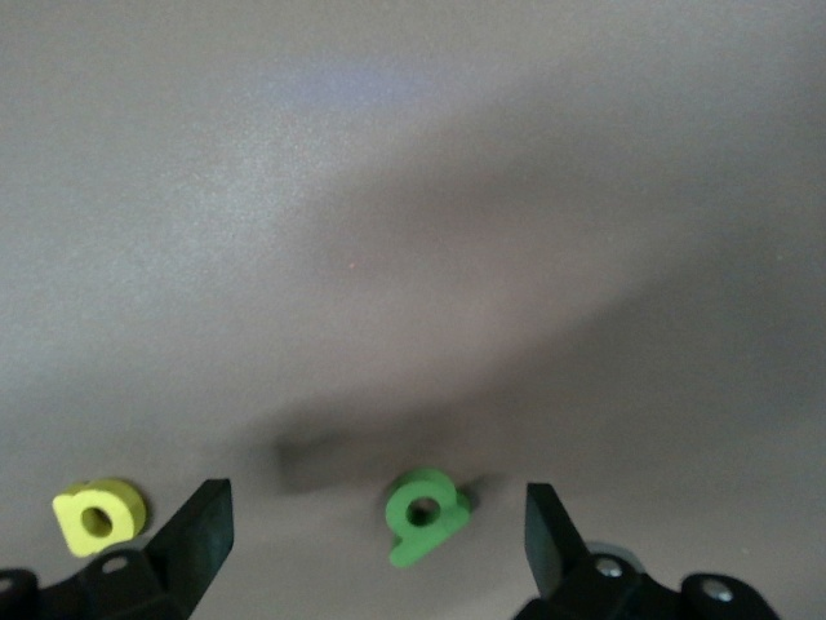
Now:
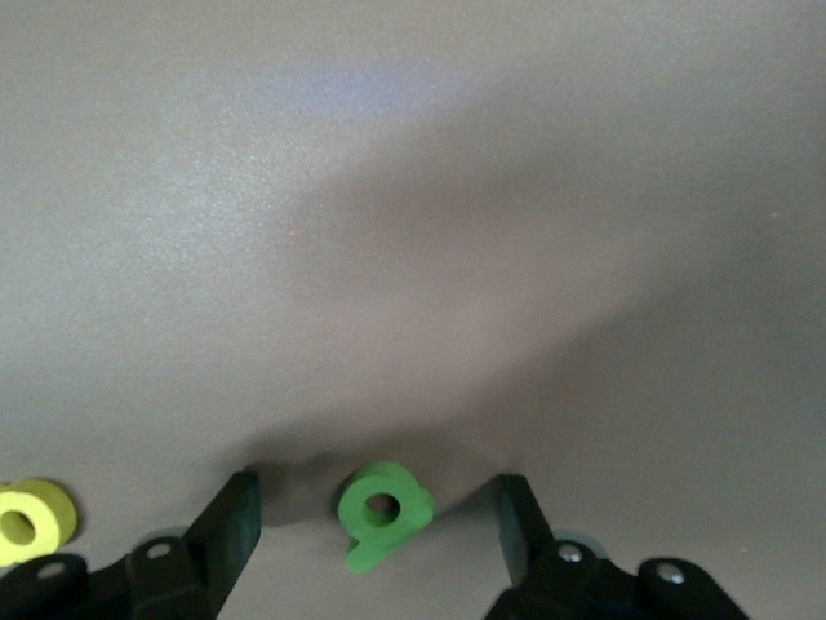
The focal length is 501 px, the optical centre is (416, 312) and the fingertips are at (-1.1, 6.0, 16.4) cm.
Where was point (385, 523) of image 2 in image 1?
[426, 523]
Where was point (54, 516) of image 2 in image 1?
[129, 511]
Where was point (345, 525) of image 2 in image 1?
[390, 524]
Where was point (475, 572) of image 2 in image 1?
[504, 565]
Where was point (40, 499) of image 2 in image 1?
[117, 496]
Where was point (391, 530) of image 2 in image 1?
[432, 529]
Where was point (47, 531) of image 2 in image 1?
[122, 525]
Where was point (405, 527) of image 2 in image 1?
[445, 527]
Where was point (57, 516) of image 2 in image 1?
[131, 511]
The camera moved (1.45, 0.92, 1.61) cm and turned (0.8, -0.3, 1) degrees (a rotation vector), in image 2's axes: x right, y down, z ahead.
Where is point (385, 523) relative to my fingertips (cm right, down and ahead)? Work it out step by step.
In image 1: (426, 523)
Lens distortion: small
Corrected for the turn = (426, 523) rotated by (-0.8, 0.3, -1) degrees = (432, 531)
Parallax in x = 432 - 385 = 47 px
Pixels from centre = 432 - 416 = 16 px
Depth = (focal length * move right - pixels from centre * move ahead) / parallax = (501 * 1.45 - 16 * 1.61) / 47 = (726.45 - 25.76) / 47 = 700.69 / 47 = 14.9 cm
Right of the camera = (x - centre x) * depth / focal length = (385 - 416) * 14.9 / 501 = -0.9 cm
Down from the camera = (y - centre y) * depth / focal length = (523 - 312) * 14.9 / 501 = 6.3 cm
Offset = (right, down, depth) - fingertips = (-0.9, 6.3, 14.9) - (-1.1, 6.0, 16.4) = (0.2, 0.3, -1.5) cm
Would closing now pinch that exact spot? yes
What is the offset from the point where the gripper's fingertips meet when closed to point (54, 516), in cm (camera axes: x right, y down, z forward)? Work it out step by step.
In image 1: (129, 511)
Lens distortion: small
Corrected for the turn = (129, 511) rotated by (-0.8, 0.3, -1) degrees = (134, 524)
Parallax in x = 134 - 54 = 80 px
Pixels from centre = 134 - 416 = -282 px
Depth = (focal length * move right - pixels from centre * move ahead) / parallax = (501 * 1.45 - (-282) * 1.61) / 80 = (726.45 - (-454.02)) / 80 = 1180.47 / 80 = 14.8 cm
Right of the camera = (x - centre x) * depth / focal length = (54 - 416) * 14.8 / 501 = -10.7 cm
Down from the camera = (y - centre y) * depth / focal length = (516 - 312) * 14.8 / 501 = 6.0 cm
Offset = (right, down, depth) - fingertips = (-10.7, 6.0, 14.8) - (-1.1, 6.0, 16.4) = (-9.6, 0.0, -1.6) cm
Would closing now pinch that exact spot? no
